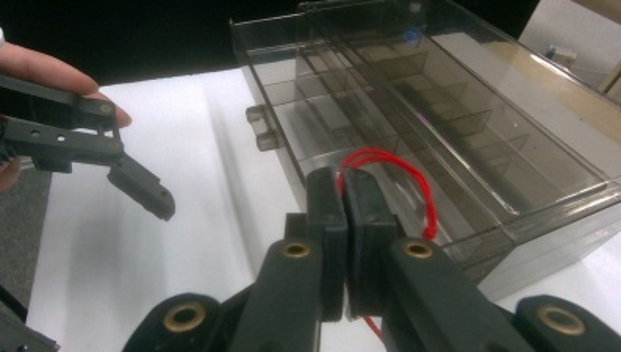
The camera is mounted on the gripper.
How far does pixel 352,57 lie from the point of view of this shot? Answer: 22.5 cm
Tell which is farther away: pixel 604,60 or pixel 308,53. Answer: pixel 604,60
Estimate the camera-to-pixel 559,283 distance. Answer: 23.3 cm
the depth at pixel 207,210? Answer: 26.1 cm
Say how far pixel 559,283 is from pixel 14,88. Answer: 34.0 cm
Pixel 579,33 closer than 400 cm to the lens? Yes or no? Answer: yes
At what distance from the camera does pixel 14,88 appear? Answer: 16.0 cm
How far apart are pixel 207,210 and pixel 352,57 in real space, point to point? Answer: 15.5 cm
